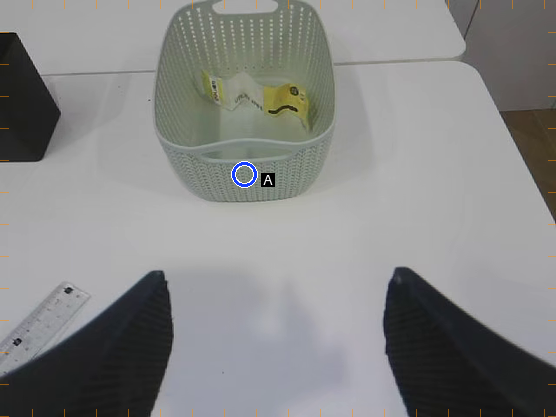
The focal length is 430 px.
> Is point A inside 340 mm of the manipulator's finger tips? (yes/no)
Yes
